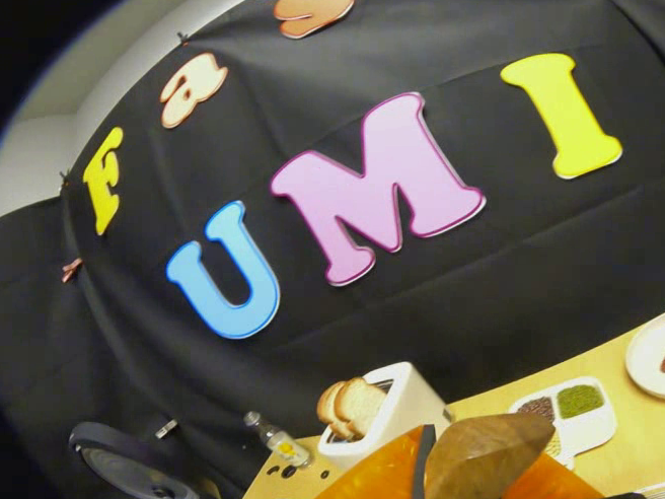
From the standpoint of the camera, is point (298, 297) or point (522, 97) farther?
point (298, 297)

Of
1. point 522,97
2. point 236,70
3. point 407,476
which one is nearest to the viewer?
point 407,476

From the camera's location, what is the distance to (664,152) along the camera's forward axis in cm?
38.7

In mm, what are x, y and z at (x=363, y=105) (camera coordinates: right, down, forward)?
(37, -325, 601)

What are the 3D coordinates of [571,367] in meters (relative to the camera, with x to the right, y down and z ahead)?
(0.383, 0.226, 0.400)

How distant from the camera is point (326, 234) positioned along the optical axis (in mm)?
648

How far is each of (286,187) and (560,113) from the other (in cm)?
57.6

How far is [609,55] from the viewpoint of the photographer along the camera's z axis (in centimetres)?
40.8

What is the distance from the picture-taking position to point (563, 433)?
28.0cm

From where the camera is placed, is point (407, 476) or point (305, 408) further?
point (305, 408)

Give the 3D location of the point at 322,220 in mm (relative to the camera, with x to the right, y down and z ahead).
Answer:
(-21, -64, 647)

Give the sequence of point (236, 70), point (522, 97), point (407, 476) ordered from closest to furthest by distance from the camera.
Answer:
point (407, 476), point (522, 97), point (236, 70)

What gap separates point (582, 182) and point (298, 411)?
35.12 inches

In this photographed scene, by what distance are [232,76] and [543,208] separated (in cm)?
80.9

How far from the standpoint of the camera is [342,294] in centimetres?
66.2

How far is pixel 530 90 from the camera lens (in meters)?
0.50

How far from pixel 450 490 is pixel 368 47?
786mm

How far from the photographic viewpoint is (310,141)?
0.64 metres

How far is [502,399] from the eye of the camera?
1.482ft

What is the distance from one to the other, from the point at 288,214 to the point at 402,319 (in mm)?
339

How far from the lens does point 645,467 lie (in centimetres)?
14.5

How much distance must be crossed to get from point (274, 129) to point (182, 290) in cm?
51.2

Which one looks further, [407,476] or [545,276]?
[545,276]
